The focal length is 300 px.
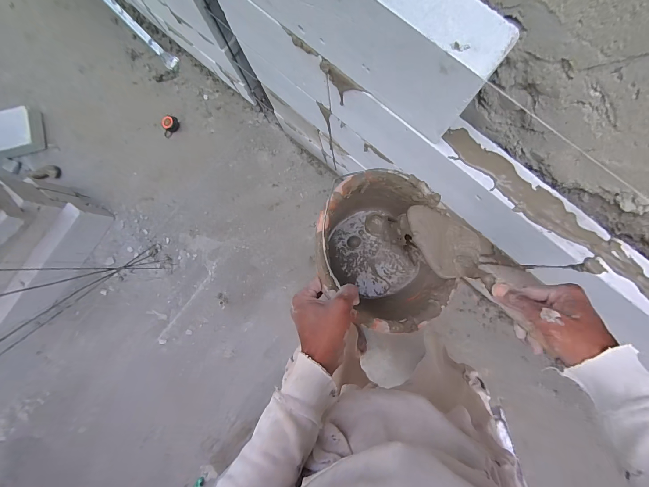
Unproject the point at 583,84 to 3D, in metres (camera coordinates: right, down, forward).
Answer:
(0.341, -0.209, 0.395)

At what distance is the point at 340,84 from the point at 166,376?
5.067 ft

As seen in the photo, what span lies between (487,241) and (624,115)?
0.400 meters

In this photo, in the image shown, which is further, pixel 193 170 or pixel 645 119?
pixel 193 170

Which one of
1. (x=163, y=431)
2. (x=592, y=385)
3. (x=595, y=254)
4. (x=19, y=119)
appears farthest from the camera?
(x=19, y=119)

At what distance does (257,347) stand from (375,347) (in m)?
0.559

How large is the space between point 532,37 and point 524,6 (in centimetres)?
4.0

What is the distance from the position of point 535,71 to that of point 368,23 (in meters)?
0.245

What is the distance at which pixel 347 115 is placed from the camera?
2.391 ft

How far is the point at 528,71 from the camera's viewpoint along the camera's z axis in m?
0.433

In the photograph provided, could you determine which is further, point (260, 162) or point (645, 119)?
point (260, 162)

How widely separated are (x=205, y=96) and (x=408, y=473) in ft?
5.761

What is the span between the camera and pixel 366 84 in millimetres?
544

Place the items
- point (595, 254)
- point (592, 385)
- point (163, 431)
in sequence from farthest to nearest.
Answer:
1. point (163, 431)
2. point (595, 254)
3. point (592, 385)

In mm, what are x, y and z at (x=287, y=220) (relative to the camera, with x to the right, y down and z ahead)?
(-178, -111, 1447)

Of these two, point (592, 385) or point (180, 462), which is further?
point (180, 462)

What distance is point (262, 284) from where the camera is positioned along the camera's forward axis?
4.757 ft

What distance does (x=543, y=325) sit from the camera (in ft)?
1.138

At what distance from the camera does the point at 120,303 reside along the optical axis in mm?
1502

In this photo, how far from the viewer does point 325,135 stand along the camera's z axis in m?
0.989

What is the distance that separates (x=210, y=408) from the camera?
1455 millimetres

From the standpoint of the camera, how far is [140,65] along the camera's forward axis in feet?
5.272

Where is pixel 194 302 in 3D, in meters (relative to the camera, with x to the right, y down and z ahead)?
(-0.640, 0.289, 1.484)
